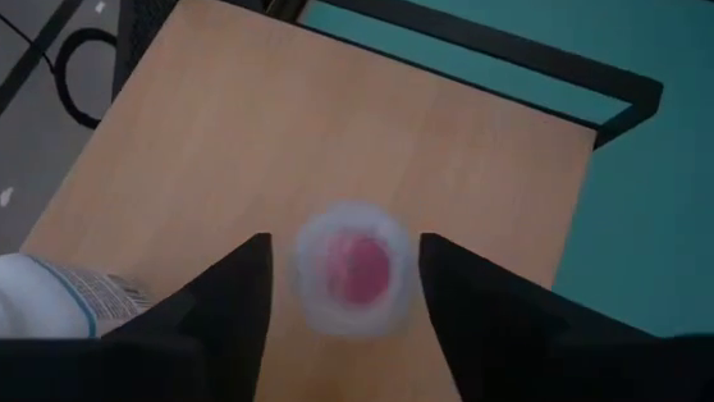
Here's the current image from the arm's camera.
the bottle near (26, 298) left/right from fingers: left: 7.1 centimeters
